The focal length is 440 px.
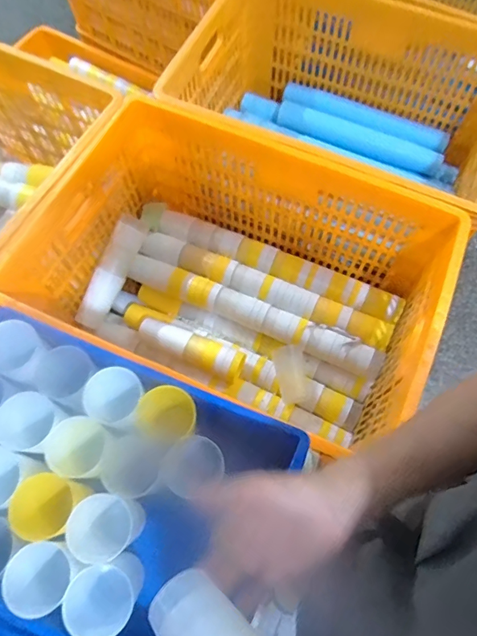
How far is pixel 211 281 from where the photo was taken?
92.6 centimetres

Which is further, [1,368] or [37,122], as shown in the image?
[37,122]

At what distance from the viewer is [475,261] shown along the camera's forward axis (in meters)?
1.539

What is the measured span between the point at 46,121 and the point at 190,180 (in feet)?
1.210

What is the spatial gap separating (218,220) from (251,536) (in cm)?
79.6

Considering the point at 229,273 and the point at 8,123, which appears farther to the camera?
the point at 8,123

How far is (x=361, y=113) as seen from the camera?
1103mm

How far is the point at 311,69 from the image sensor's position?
1.130 m

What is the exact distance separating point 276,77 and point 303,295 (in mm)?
666

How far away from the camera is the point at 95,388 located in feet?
1.615

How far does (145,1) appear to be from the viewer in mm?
1259

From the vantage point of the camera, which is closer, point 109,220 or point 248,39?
point 109,220

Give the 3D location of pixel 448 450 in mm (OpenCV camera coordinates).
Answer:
(181, 113, 364)

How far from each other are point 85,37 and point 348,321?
1362 mm

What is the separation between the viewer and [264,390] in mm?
883

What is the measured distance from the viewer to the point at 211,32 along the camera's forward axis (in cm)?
93.4

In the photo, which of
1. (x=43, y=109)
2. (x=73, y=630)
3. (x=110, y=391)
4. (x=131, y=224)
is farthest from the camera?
(x=43, y=109)

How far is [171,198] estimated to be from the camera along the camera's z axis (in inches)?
41.27

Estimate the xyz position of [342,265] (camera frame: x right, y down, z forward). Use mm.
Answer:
(237, -119, 987)

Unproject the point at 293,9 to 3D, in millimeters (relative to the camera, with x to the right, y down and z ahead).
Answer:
(133, -730, 1054)

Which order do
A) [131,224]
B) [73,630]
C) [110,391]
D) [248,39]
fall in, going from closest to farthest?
1. [73,630]
2. [110,391]
3. [131,224]
4. [248,39]

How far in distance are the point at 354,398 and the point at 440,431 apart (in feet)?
1.700

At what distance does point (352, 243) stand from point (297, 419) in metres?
0.382
